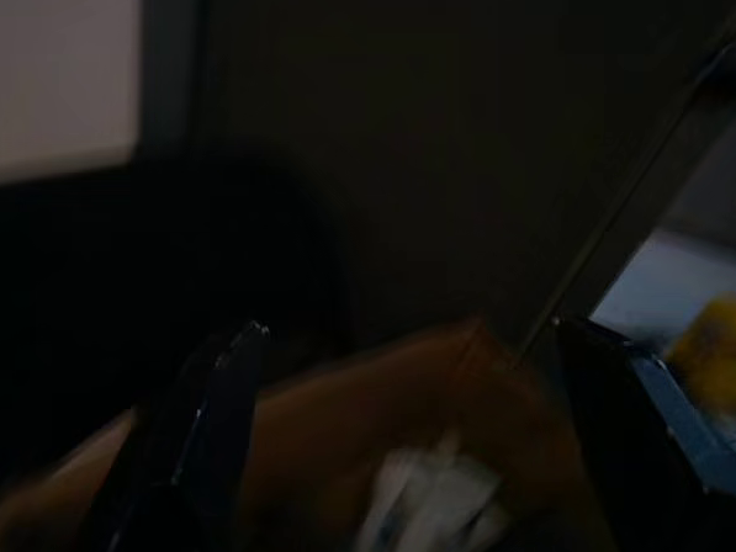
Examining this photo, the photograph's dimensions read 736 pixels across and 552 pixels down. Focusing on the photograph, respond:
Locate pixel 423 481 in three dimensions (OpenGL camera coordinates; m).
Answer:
(0.052, -0.192, -0.470)

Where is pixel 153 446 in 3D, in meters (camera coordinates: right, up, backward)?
(-0.030, -0.024, -0.070)

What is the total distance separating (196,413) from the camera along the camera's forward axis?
74 millimetres

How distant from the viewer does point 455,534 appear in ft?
1.436

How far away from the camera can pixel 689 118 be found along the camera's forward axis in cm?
51.3

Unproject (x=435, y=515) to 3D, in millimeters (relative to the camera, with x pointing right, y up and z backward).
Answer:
(60, -213, -446)

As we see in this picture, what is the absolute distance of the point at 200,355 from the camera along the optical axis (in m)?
0.086

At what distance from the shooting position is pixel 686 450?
6.7cm

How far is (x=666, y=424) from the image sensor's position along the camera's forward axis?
0.232ft

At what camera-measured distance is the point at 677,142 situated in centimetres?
52.9

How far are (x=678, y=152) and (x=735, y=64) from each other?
0.092 m

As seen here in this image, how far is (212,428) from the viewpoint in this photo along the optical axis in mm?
77

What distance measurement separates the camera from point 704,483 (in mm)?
64
